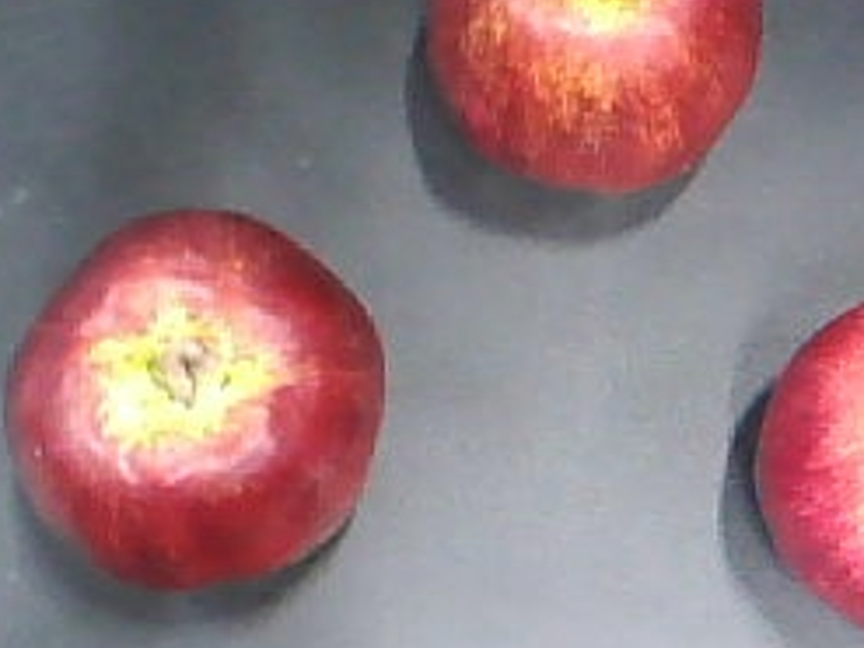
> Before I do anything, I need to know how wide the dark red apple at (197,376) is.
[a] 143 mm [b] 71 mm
[b]
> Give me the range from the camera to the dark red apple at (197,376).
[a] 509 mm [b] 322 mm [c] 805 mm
[b]
